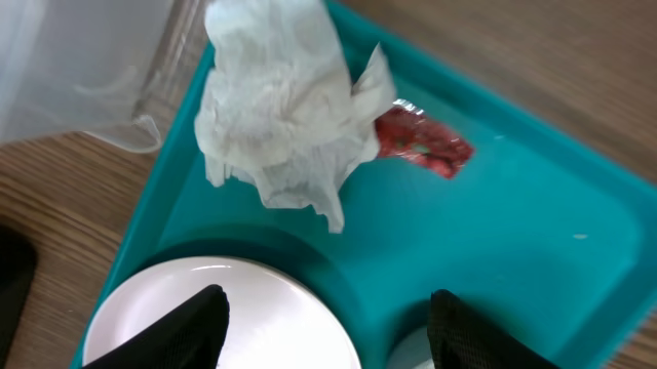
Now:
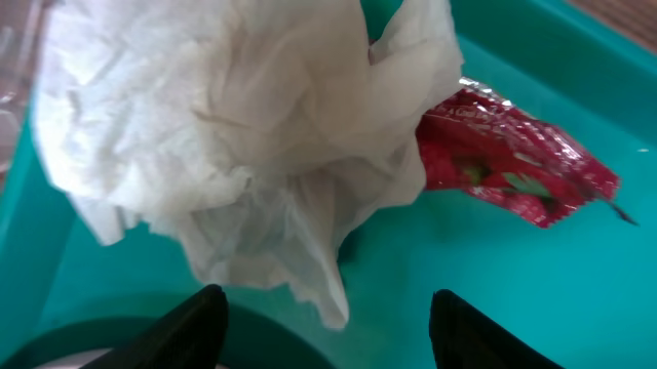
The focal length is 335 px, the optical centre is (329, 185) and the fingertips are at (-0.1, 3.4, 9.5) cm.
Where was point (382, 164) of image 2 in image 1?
[358, 141]
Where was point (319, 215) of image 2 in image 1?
[328, 169]
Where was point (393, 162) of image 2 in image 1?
[363, 139]
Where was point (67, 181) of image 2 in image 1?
[209, 150]
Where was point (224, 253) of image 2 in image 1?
[278, 191]
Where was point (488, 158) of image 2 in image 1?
[403, 137]
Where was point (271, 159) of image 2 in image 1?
[305, 139]
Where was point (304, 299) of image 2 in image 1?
[320, 213]
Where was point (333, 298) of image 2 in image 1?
[335, 214]
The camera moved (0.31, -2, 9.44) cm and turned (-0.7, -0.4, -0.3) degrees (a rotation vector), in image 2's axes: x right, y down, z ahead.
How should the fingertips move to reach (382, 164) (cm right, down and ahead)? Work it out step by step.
Same point in image 1: (358, 141)
Lens distortion: small
With the camera's turn undone = (358, 141) rotated by (0.7, 0.4, 0.3) degrees = (361, 137)
Disparity in y = 137 - 164 = -27 px
Pixels from centre = 137 - 185 = -48 px
Depth = (focal length × move down - pixels from centre × move ahead) / disparity = (335 × (-2) - (-48) × 9.44) / (-27) = (-670 - (-453.12)) / (-27) = -216.88 / (-27) = 8.0 cm
Right of the camera = (x - centre x) × depth / focal length = (382 - 329) × 8.0 / 335 = 1.3 cm
Down from the camera = (y - centre y) × depth / focal length = (164 - 185) × 8.0 / 335 = -0.5 cm
Offset = (right, down, depth) - fingertips = (1.3, -0.5, 8.0) - (-0.1, 3.4, 9.5) = (1.4, -3.9, -1.5) cm
Would the fingertips close on that exact spot? no
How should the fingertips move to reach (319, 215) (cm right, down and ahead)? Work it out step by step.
Same point in image 1: (328, 169)
Lens distortion: small
With the camera's turn undone = (328, 169) rotated by (0.7, 0.4, 0.3) degrees = (330, 165)
Disparity in y = 165 - 215 = -50 px
Pixels from centre = 165 - 185 = -20 px
Depth = (focal length × move down - pixels from centre × move ahead) / disparity = (335 × (-2) - (-20) × 9.44) / (-50) = (-670 - (-188.8)) / (-50) = -481.2 / (-50) = 9.6 cm
Right of the camera = (x - centre x) × depth / focal length = (319 - 329) × 9.6 / 335 = -0.3 cm
Down from the camera = (y - centre y) × depth / focal length = (215 - 185) × 9.6 / 335 = 0.9 cm
Offset = (right, down, depth) - fingertips = (-0.3, 0.9, 9.6) - (-0.1, 3.4, 9.5) = (-0.2, -2.5, 0.1) cm
Would the fingertips close on that exact spot? no
